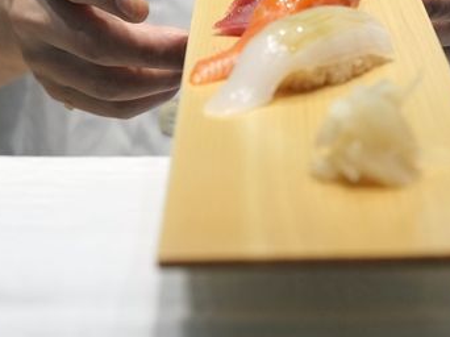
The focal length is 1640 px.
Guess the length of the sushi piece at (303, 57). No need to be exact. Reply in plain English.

I'd guess 79mm.

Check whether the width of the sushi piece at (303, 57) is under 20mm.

no

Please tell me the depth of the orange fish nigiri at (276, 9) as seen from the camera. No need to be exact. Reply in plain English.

About 728mm.

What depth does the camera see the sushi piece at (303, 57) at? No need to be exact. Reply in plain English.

I'd say 666mm.

